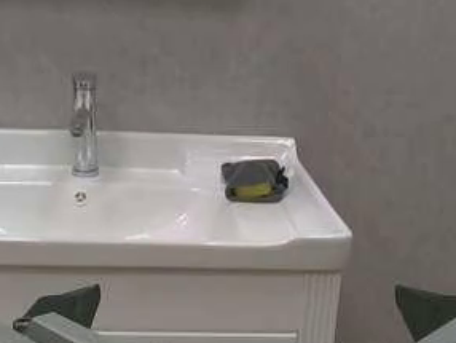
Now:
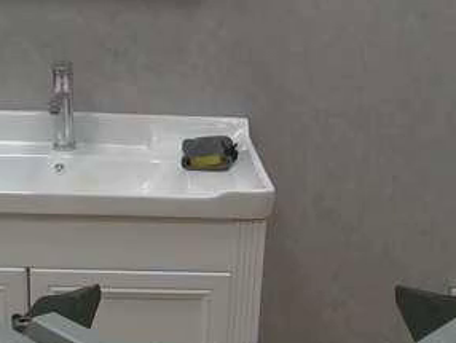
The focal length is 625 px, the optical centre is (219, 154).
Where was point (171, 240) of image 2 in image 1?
[226, 295]
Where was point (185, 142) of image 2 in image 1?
[225, 167]
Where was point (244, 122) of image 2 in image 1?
[291, 142]
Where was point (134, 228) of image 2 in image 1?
[182, 282]
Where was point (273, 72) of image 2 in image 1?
[323, 85]
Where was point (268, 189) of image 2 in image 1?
[344, 233]
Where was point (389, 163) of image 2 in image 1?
[452, 187]
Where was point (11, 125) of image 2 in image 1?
[24, 146]
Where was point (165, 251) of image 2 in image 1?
[218, 308]
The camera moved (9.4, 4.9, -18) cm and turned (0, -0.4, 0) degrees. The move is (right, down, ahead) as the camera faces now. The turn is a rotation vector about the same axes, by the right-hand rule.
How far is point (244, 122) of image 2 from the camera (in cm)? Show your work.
Same point in image 1: (291, 142)
Lens distortion: small
Corrected for the turn = (291, 142) rotated by (0, 0.4, 0) degrees = (295, 142)
Parallax in x = 295 - 244 = 51 px
Pixels from centre = 295 - 219 = 76 px
Depth = (focal length * move right - pixels from centre * move ahead) / parallax = (625 * 9.4 - 76 * (-18)) / 51 = (5875 - (-1368)) / 51 = 7243 / 51 = 142.0 cm
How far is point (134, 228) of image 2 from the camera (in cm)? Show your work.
Same point in image 1: (182, 282)
Lens distortion: small
Corrected for the turn = (182, 282) rotated by (0, 0.4, 0) degrees = (186, 282)
Parallax in y = 282 - 228 = 54 px
Pixels from centre = 282 - 154 = 128 px
Depth = (focal length * move down - pixels from centre * move ahead) / parallax = (625 * 4.9 - 128 * (-18)) / 54 = (3062.5 - (-2304)) / 54 = 5366.5 / 54 = 99.4 cm
